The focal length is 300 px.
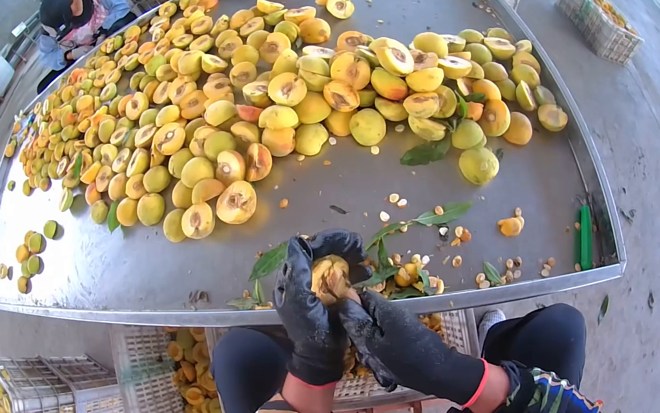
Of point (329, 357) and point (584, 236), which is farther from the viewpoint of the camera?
point (584, 236)

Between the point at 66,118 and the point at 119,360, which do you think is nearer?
the point at 119,360

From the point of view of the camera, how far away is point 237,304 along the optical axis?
0.43 meters

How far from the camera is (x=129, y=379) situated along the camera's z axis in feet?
1.88

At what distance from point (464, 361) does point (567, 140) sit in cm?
50.1

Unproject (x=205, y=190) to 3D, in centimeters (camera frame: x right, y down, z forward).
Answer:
(-20.3, -3.0, 46.4)

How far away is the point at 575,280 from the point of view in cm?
31.5

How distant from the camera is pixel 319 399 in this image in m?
0.26

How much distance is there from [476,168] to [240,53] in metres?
0.51

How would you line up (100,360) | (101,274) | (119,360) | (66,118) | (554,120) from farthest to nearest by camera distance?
(100,360), (66,118), (119,360), (101,274), (554,120)

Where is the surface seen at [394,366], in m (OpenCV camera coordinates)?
(0.056, 0.134, 0.224)

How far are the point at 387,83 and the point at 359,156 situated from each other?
131 mm

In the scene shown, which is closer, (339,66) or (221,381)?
(221,381)

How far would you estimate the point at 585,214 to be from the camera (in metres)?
0.38

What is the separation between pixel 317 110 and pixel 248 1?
2.262 ft

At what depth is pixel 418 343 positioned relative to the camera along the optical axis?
0.746 feet

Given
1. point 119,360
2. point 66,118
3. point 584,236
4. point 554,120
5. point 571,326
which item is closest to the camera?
point 571,326

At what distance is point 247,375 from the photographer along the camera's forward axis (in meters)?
0.31

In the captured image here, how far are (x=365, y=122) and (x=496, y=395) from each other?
16.24 inches

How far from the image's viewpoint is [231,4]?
817mm

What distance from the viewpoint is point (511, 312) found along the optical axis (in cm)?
71.4

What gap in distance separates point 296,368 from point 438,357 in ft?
0.46

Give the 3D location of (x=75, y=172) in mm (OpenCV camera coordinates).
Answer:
(-683, -126, 589)
